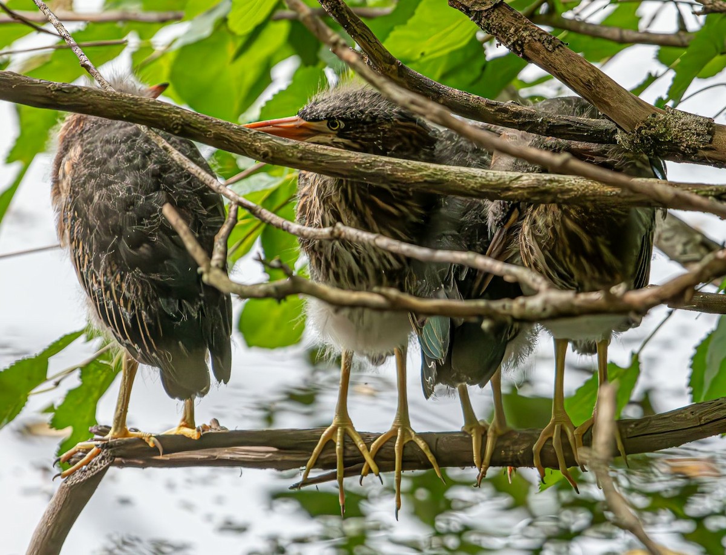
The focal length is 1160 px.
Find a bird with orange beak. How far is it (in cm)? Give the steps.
Location: (371, 261)
Opposite edges: (366, 87), (398, 505)
Apparent span = √((398 − 366)² + (505 − 87)²) = 419 px
Physical span ≈ 22.0 cm
Depth = focal length × physical span ÷ apparent span = 1160 × 22.0 ÷ 419 = 60.9 cm
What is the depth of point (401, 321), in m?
0.637
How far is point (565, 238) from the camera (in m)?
0.555
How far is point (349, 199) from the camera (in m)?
0.602
